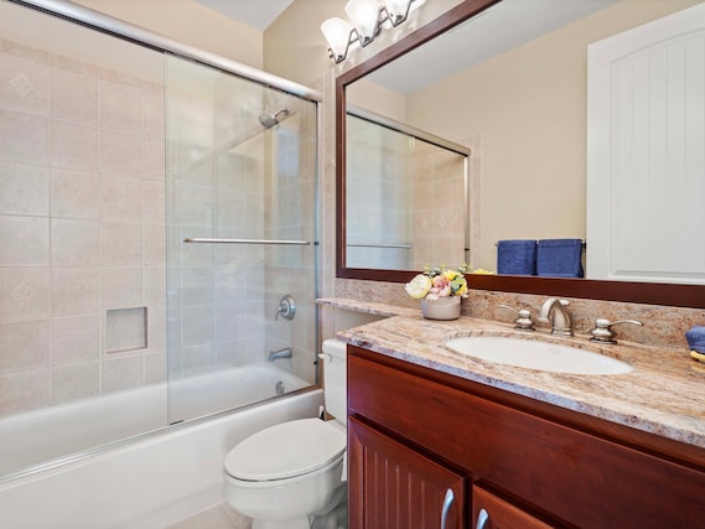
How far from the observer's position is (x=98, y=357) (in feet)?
6.27

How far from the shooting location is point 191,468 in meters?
1.52

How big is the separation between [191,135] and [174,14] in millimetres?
962

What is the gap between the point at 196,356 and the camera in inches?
71.3

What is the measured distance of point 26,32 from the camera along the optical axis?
1.69 meters

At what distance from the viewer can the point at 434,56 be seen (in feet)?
4.54

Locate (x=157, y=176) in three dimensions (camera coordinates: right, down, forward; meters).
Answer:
(-1.13, -0.51, 2.05)

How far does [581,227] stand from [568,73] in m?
0.46

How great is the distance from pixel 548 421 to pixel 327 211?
5.01 ft

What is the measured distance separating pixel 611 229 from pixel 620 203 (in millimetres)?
71

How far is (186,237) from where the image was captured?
5.62 ft

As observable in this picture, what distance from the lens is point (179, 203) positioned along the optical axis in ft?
5.57

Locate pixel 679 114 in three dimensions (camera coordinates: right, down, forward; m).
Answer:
(0.79, -0.36, 0.82)

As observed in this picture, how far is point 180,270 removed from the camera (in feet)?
5.69

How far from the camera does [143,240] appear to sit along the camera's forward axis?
6.59ft

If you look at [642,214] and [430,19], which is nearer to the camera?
[642,214]

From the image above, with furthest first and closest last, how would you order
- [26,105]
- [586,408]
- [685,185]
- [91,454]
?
1. [26,105]
2. [91,454]
3. [685,185]
4. [586,408]

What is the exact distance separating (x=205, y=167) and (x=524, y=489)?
1.83m

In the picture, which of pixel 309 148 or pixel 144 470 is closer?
pixel 144 470

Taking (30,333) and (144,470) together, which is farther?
(30,333)

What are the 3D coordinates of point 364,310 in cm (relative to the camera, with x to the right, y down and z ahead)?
(5, 19, 146)

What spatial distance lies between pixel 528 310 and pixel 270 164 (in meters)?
1.60

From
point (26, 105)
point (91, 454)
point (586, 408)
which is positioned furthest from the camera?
point (26, 105)
